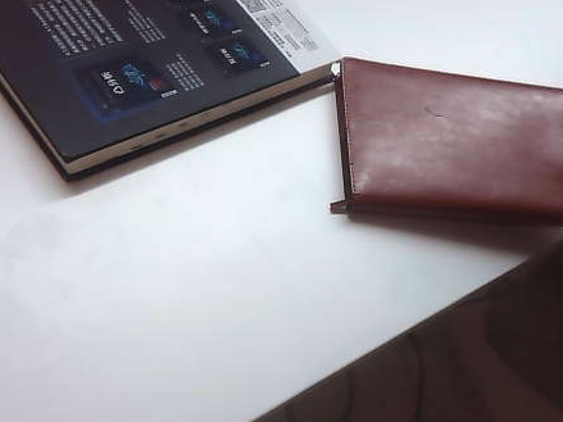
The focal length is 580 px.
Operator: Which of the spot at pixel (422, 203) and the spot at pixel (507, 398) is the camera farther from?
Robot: the spot at pixel (507, 398)
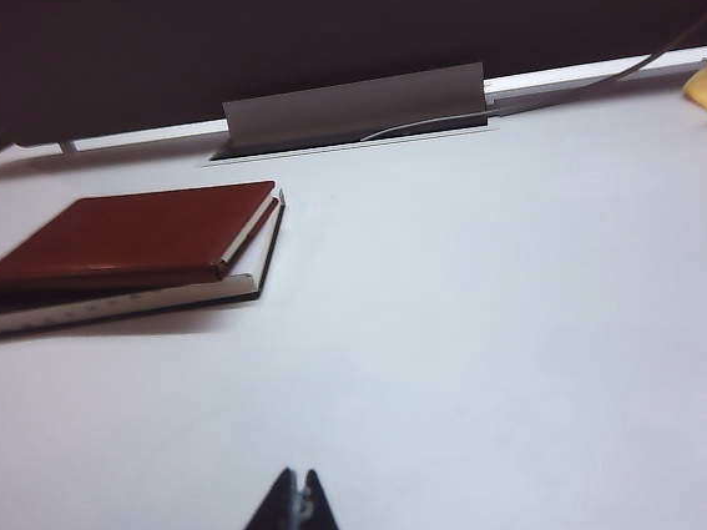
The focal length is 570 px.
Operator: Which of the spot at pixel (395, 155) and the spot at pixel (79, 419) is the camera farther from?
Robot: the spot at pixel (395, 155)
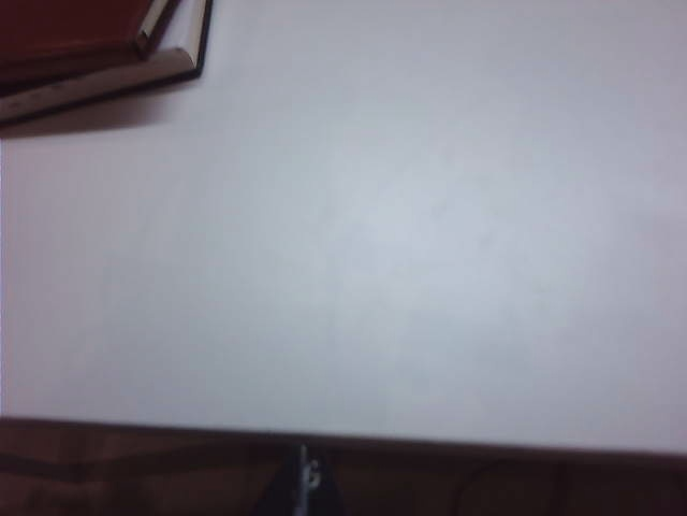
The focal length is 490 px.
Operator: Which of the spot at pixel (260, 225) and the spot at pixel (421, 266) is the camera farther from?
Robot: the spot at pixel (260, 225)
